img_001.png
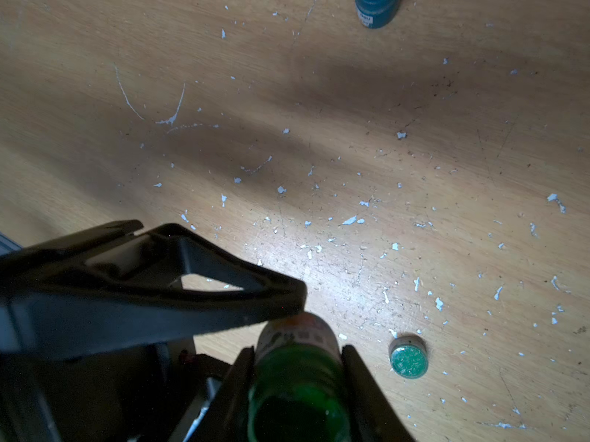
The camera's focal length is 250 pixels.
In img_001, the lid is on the right.
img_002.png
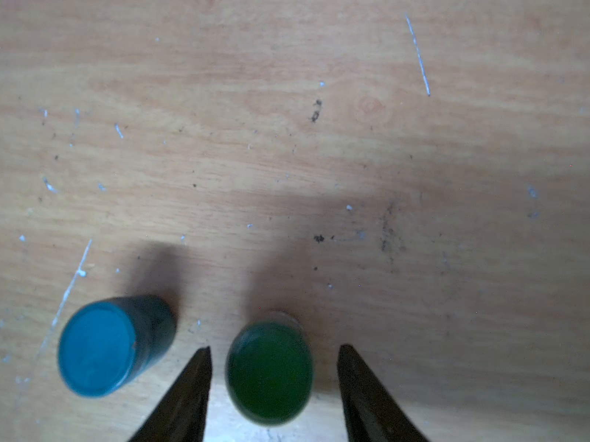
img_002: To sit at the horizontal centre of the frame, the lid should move right.
